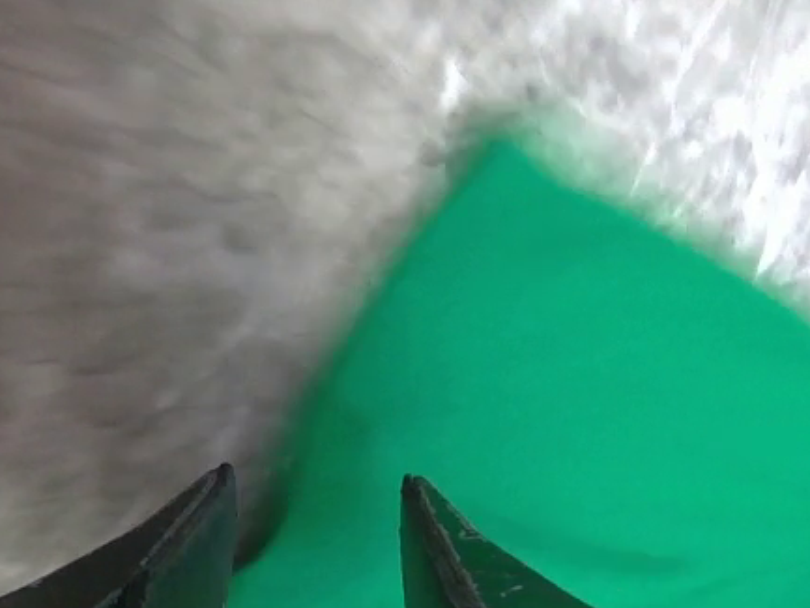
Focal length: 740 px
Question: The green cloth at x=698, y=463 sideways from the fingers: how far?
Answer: Around 12 cm right.

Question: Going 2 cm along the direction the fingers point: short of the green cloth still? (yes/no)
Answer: Yes.

